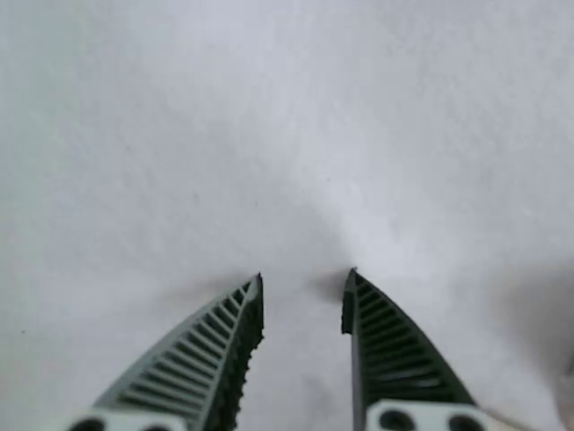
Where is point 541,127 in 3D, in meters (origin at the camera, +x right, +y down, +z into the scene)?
(0.073, -0.025, 0.116)

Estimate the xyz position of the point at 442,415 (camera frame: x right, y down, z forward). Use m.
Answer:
(0.025, 0.032, 0.065)

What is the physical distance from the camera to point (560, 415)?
0.423 feet

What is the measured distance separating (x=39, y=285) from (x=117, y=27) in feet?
0.273

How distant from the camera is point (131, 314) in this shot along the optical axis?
13.0 centimetres

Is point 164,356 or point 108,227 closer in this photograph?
point 164,356

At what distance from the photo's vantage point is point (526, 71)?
0.114 m

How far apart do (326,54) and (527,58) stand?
5.6 centimetres

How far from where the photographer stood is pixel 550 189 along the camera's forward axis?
119 millimetres

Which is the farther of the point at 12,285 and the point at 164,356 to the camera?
the point at 12,285

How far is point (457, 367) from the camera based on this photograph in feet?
0.422

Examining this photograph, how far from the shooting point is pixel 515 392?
129mm

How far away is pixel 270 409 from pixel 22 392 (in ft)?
0.278

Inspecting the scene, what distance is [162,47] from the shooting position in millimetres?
116

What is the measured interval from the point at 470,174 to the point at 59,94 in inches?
4.82

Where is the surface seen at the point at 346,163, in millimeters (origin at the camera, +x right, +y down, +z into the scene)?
(18, -15, 119)

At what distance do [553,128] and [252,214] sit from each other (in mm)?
90

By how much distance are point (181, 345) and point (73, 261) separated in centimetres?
5.9

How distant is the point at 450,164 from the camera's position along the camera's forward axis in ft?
0.389

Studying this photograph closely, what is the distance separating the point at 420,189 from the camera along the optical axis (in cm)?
12.0
